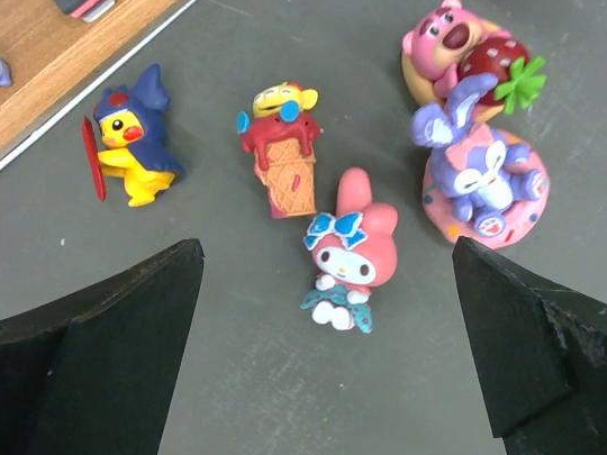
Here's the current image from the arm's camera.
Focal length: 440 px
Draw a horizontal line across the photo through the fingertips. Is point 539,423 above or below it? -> below
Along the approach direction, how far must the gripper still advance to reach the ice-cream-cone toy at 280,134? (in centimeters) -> roughly 7.5 centimeters
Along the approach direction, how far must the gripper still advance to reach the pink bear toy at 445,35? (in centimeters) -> roughly 10.6 centimeters
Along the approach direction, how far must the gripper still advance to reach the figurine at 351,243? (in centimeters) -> roughly 3.1 centimeters
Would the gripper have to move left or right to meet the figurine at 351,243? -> right
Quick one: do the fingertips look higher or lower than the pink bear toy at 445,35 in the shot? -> lower
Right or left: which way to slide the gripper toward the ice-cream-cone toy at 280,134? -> left
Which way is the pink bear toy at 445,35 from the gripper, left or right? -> right
